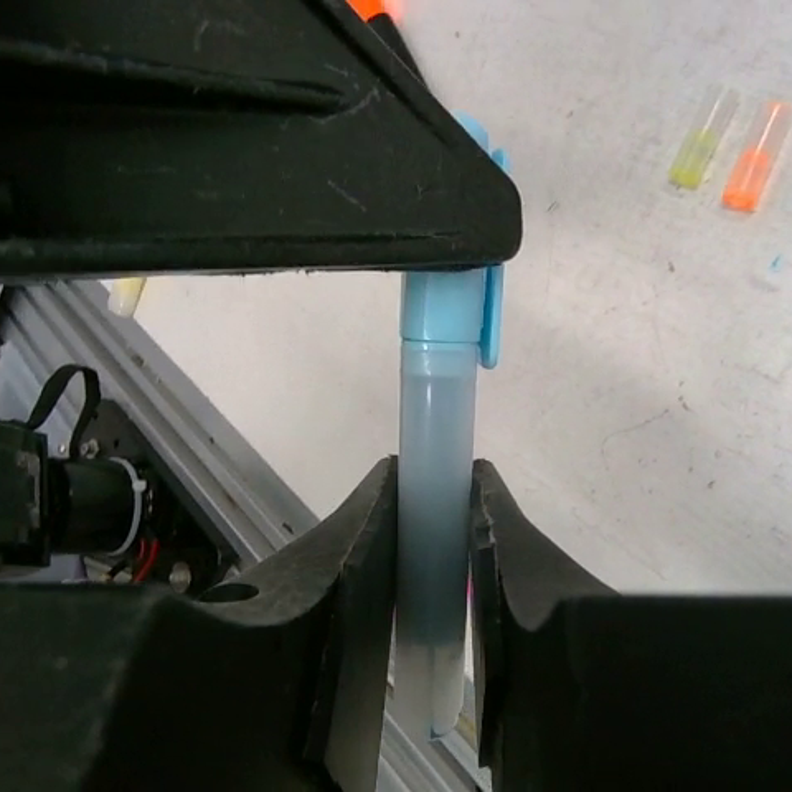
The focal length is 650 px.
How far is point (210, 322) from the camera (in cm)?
43.9
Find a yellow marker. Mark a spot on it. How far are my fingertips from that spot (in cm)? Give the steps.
Where the fingertips would meet: pixel (436, 477), depth ~ 14.9 cm
Yellow marker: pixel (700, 144), depth ~ 26.5 cm
Forward = object depth - fingertip depth = 26.5 - 14.9 = 11.6 cm
Right of the fingertips ~ 10.4 cm
Down from the fingertips ~ -12.5 cm
Straight-line distance = sqrt(forward**2 + right**2 + down**2) = sqrt(11.6**2 + 10.4**2 + (-12.5)**2) = 20.0 cm
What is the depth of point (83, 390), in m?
0.502
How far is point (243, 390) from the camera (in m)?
0.410
